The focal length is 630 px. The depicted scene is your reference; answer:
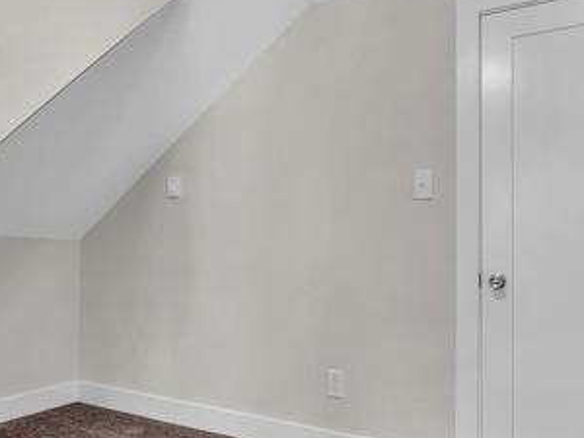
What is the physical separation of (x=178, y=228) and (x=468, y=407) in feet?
5.49

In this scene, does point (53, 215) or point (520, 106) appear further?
point (53, 215)

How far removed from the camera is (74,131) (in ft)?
9.32

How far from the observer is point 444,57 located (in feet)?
8.92

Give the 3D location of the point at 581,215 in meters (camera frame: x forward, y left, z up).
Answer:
(2.46, -1.04, 0.01)

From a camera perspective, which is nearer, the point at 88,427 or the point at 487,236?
the point at 487,236

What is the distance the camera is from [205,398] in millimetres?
3252

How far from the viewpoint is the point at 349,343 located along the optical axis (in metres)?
2.88

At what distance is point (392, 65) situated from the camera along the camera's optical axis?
2.82 metres

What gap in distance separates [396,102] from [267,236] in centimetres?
87

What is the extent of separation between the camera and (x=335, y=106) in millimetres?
2937

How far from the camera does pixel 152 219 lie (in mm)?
3449

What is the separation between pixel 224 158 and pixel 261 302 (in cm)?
76

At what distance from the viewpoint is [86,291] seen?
367 centimetres

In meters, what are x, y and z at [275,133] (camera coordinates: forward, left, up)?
(3.09, 0.09, 0.42)

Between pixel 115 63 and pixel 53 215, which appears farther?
pixel 53 215

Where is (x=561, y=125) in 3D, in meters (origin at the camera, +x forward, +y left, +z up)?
(2.50, -0.98, 0.34)

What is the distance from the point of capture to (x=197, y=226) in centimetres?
331

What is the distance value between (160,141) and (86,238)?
865 millimetres

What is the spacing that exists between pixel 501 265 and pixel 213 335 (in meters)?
1.44

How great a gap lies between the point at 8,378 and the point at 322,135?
6.89 ft
